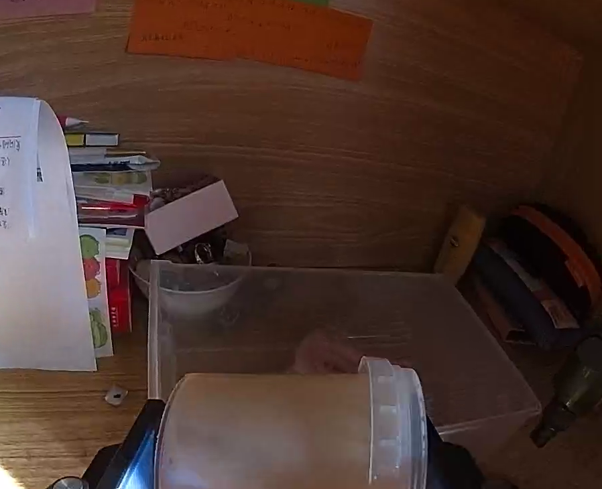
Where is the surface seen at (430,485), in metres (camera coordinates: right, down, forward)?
(0.031, 0.054, 0.079)

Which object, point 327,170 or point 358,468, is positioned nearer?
point 358,468

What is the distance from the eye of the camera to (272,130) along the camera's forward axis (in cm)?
37.1

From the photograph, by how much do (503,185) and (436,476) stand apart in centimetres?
50.0

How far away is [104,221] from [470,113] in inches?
15.37

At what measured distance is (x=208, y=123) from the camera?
34.7cm

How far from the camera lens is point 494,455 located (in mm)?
282

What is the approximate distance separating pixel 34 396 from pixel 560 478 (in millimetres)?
439

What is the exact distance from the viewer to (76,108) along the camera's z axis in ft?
0.971

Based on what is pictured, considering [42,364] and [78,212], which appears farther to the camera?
[42,364]

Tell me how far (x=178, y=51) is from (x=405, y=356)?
33.8 cm

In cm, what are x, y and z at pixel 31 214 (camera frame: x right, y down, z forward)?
(-12.2, -1.8, 16.0)

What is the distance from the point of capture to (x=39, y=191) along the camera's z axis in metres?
0.194

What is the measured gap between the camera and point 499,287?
43.7cm

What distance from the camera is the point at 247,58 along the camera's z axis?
32.7 centimetres

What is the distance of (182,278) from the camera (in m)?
0.296

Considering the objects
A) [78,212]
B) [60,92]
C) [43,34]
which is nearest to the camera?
[78,212]

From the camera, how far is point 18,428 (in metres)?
0.212

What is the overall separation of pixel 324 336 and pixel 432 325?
4.35 inches

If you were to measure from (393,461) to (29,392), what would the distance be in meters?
0.277

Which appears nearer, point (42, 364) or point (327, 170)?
point (42, 364)

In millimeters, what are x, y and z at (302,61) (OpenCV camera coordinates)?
(3, -164, 343)

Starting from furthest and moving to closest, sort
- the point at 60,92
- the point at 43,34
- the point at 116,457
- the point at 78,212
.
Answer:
the point at 60,92 → the point at 43,34 → the point at 78,212 → the point at 116,457
